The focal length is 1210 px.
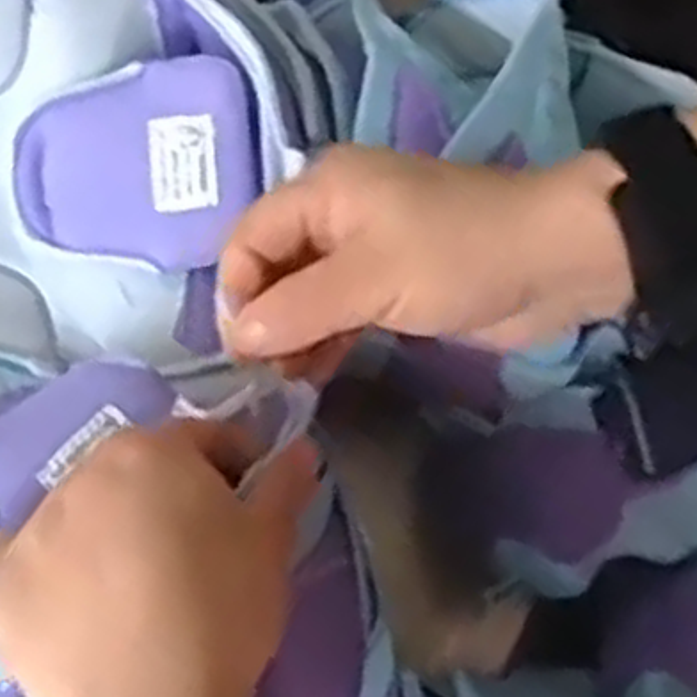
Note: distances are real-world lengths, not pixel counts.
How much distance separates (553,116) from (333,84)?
0.280 ft

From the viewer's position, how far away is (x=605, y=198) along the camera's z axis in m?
0.345

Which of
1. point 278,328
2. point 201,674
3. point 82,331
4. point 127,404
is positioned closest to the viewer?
point 201,674

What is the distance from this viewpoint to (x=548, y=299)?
14.11 inches

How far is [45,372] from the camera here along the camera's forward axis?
43.9 cm

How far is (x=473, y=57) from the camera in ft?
1.645

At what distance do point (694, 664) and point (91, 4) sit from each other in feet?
1.019

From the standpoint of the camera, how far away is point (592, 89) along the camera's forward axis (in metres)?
0.487

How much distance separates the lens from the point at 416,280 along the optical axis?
0.358 m

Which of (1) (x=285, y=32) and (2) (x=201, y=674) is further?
(1) (x=285, y=32)

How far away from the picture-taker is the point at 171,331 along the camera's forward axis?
44.3 cm

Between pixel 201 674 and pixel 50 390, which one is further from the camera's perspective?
pixel 50 390

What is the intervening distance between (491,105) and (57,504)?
7.95 inches

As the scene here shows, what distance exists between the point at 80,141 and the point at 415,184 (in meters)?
0.147

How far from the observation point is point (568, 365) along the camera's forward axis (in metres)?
0.441

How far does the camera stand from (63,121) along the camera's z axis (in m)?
0.442

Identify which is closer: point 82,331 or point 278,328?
point 278,328

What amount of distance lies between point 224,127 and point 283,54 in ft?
0.146

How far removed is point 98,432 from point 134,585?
10.2 cm

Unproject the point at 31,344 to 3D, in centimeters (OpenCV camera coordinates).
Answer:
(-11.7, -0.2, 44.2)

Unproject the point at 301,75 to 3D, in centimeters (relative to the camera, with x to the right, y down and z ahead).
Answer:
(-1.8, -10.4, 45.3)

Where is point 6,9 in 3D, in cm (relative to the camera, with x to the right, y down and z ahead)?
(-12.7, -12.5, 42.9)

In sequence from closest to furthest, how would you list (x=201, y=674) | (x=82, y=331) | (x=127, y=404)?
(x=201, y=674), (x=127, y=404), (x=82, y=331)
